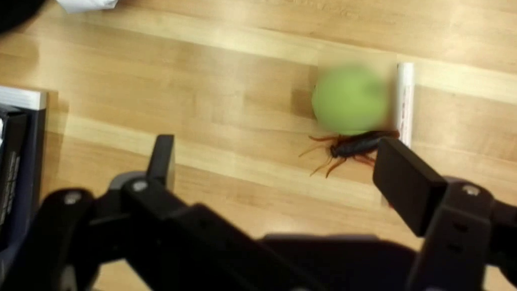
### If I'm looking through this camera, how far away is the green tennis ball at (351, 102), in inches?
~11.9 inches.

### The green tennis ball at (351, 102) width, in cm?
~6.2 centimeters.

